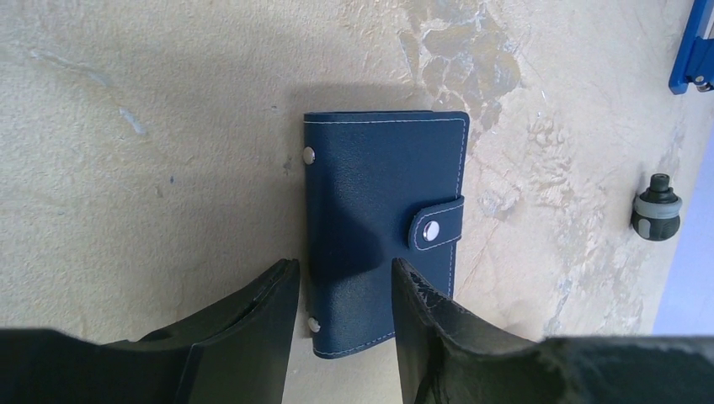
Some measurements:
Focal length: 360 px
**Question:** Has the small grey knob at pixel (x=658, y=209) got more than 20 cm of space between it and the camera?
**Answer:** yes

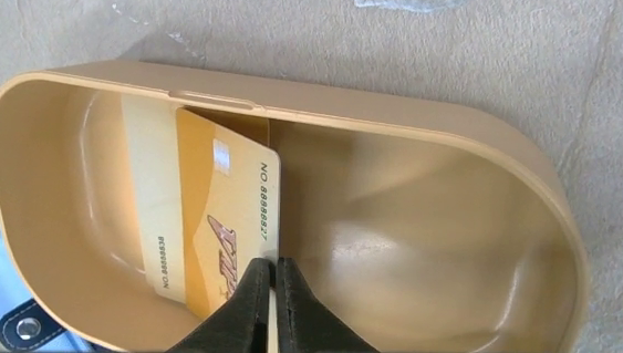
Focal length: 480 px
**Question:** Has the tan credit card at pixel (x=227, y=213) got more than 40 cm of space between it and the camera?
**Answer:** no

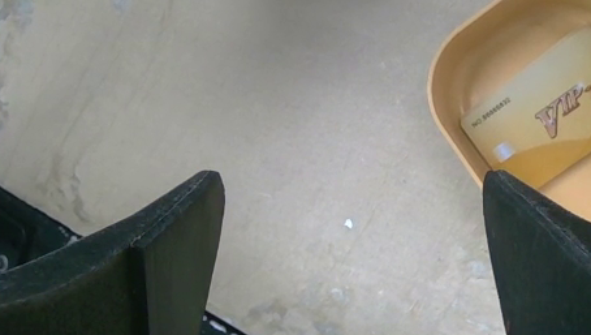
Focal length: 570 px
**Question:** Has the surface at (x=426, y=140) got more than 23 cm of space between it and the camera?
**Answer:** yes

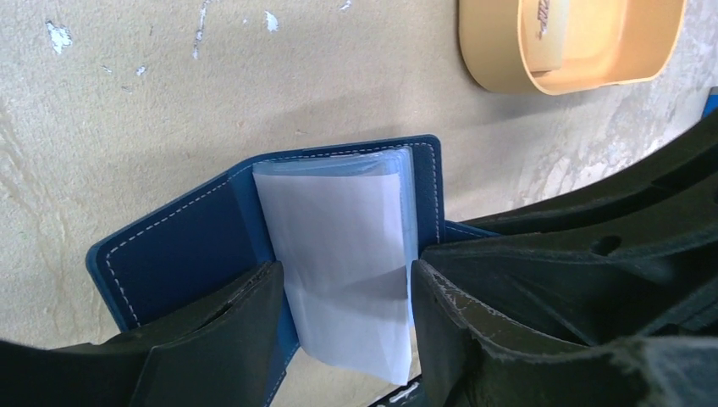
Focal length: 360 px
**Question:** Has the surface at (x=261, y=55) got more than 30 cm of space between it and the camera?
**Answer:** no

